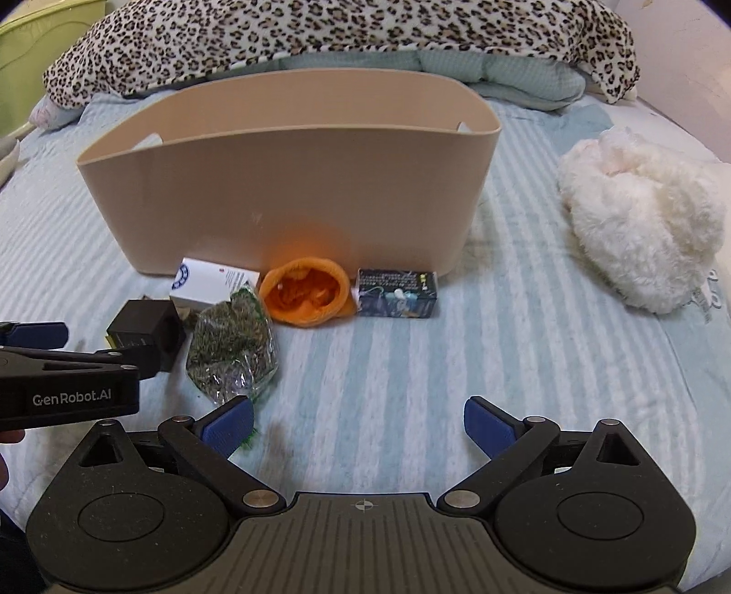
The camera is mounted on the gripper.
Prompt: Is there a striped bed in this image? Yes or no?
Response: yes

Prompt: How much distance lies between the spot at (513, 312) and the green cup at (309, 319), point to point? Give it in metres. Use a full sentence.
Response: There isn't a green cup in this view.

